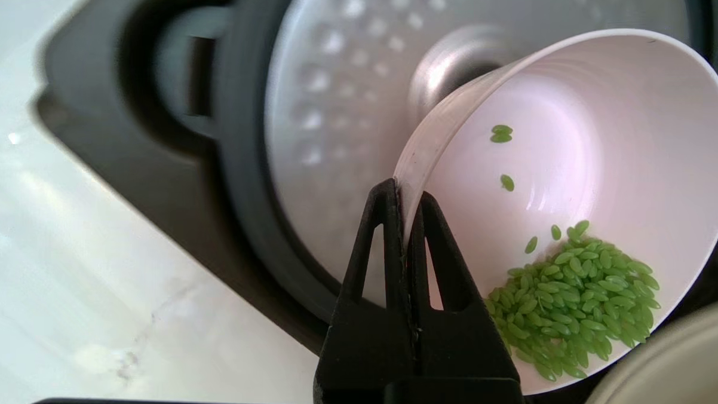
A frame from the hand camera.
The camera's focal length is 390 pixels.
The z-distance from the camera to the surface at (647, 135) is 16 centimeters.
The distance between the lens and the pale pink bowl located at (604, 140) is 17 centimeters.
The estimated depth of the surface at (553, 65) from the camera is 15 centimeters.
Along the camera's viewing axis, the surface at (368, 55) is 17 centimeters out.
The surface at (519, 232) has a depth from the camera of 19 centimeters.
A string stretched from the pale pink bowl located at (604, 140) to the surface at (368, 55) would measure 11 centimeters.
The straight-line distance between the surface at (647, 135) and the surface at (699, 218) is 4 centimeters.
The surface at (670, 179) lies at roughly 15 centimeters from the camera.
